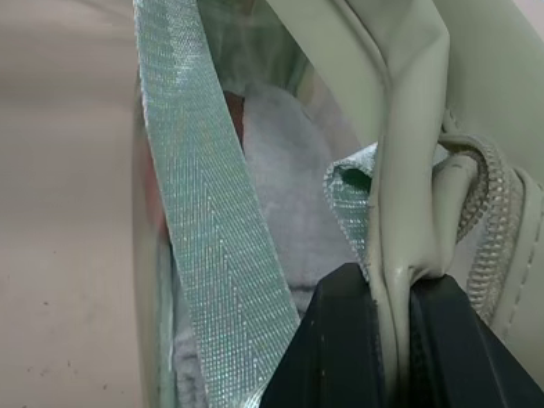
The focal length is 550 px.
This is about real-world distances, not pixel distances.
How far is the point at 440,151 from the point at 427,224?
0.079 ft

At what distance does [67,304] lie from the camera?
0.210 metres

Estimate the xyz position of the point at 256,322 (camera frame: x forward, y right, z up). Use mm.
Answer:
(112, -3, -24)

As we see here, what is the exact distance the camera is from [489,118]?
0.364 feet

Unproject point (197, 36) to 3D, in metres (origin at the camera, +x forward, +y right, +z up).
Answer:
(0.157, -0.021, 0.047)

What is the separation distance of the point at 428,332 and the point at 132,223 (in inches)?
7.58

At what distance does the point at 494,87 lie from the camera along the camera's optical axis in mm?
113

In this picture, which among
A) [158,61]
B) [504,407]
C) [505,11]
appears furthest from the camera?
[158,61]

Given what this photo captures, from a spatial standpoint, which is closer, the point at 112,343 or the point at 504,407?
the point at 504,407

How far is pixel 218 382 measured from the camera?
107mm

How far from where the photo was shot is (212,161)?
13.7cm

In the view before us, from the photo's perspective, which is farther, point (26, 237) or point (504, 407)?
point (26, 237)

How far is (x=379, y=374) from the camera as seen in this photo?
63 mm

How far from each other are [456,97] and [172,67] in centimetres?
7.7

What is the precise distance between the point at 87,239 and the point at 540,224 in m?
0.188

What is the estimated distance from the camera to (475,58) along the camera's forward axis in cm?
11.6

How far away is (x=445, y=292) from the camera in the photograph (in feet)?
0.250

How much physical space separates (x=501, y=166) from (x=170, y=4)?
10.6cm

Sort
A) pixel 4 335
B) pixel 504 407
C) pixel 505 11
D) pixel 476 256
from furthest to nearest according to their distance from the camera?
1. pixel 4 335
2. pixel 505 11
3. pixel 476 256
4. pixel 504 407

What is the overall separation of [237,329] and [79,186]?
0.538 feet

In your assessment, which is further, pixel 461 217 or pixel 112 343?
pixel 112 343

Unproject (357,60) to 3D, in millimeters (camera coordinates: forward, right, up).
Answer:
(122, 19, 32)

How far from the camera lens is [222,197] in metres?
0.131
